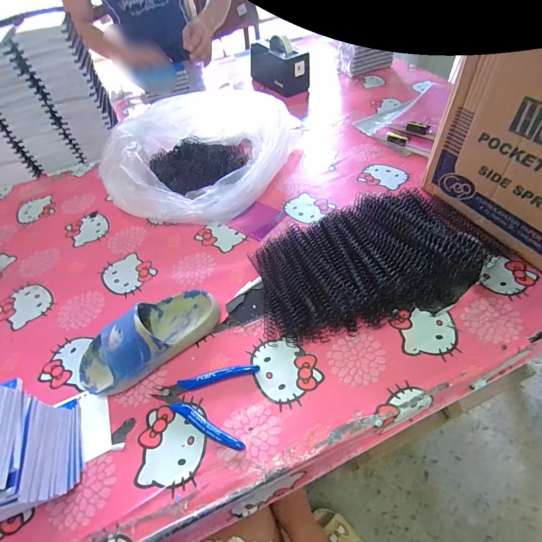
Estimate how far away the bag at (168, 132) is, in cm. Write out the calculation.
Edge pixels: (103, 149), (293, 149)
Actual size across the view ≈ 36.4 cm
Apparent size = 293 − 103 = 190 px
Focal length ≈ 310 px
Distance from the camera = focal length × actual size / apparent size = 310 × 36.4 / 190 = 59.4 cm
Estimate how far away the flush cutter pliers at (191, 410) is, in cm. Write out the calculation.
Edge pixels: (153, 395), (259, 367)
Actual size across the view ≈ 12.4 cm
Apparent size = √((259 − 153)² + (395 − 367)²) = 110 px
Distance from the camera = focal length × actual size / apparent size = 310 × 12.4 / 110 = 34.9 cm
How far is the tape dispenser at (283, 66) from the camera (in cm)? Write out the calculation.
Edge pixels: (284, 36), (285, 97)
Actual size across the view ≈ 16.9 cm
Apparent size = √((285 − 284)² + (97 − 36)²) = 61 px
Distance from the camera = focal length × actual size / apparent size = 310 × 16.9 / 61 = 85.9 cm
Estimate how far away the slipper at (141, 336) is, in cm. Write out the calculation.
Edge pixels: (80, 384), (210, 293)
Actual size across the view ≈ 19.7 cm
Apparent size = √((210 − 80)² + (384 − 293)²) = 159 px
Distance from the camera = focal length × actual size / apparent size = 310 × 19.7 / 159 = 38.4 cm
